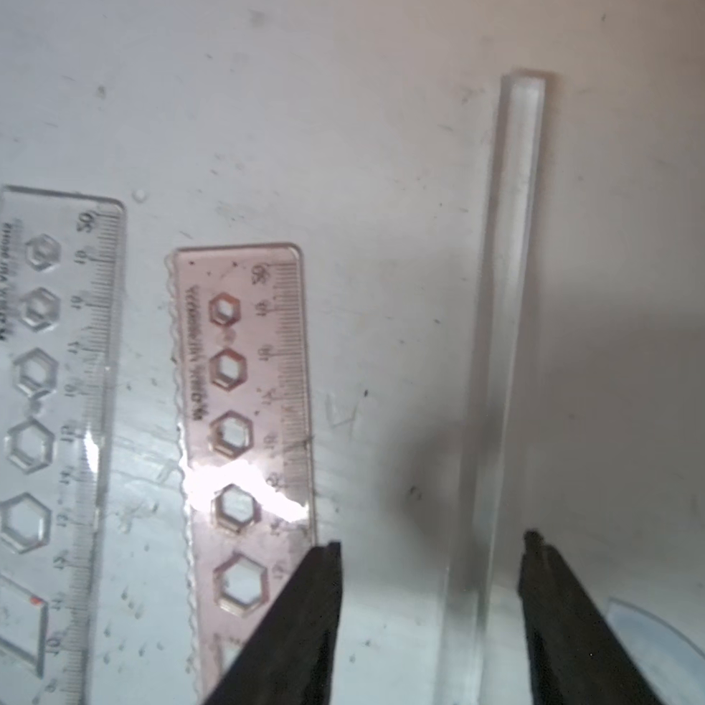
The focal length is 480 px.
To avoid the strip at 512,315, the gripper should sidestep left.
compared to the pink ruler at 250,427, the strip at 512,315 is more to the right in this shot.
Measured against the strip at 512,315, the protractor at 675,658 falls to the right in the image.
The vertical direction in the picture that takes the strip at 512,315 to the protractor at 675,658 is down.
